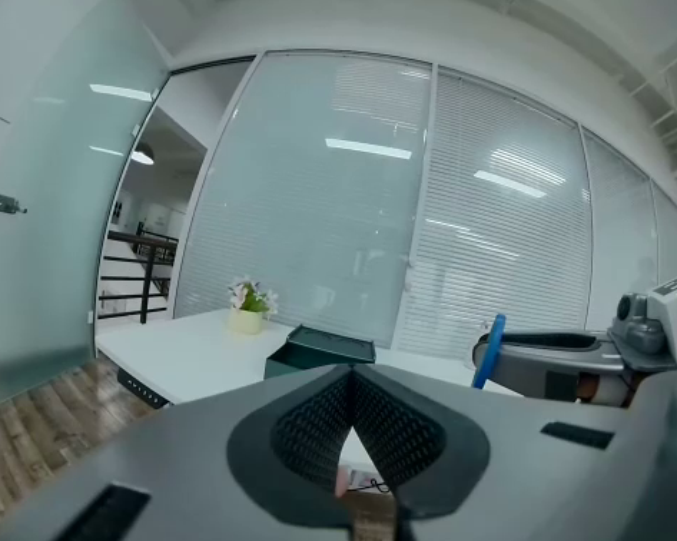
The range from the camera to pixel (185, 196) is 2980 mm.
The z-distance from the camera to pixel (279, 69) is 1031 mm.
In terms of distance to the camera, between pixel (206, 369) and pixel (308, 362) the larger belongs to pixel (308, 362).
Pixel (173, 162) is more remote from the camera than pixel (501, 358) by 2609 mm.
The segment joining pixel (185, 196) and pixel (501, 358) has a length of 4027 mm.
